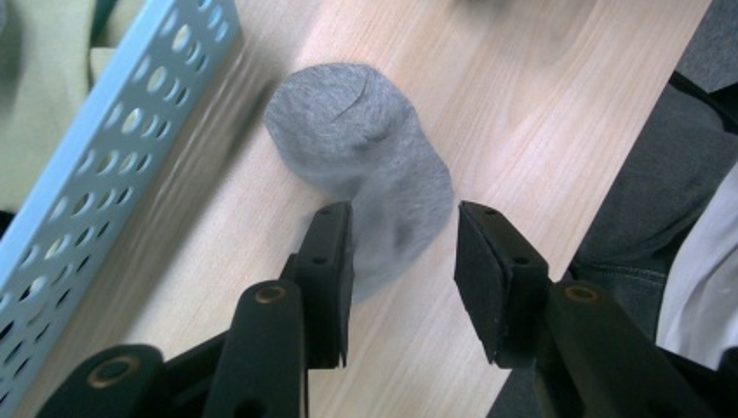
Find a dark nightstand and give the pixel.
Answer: Not in view.
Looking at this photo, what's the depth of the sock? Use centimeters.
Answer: About 17.7cm.
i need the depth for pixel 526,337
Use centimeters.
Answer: About 7.7cm.
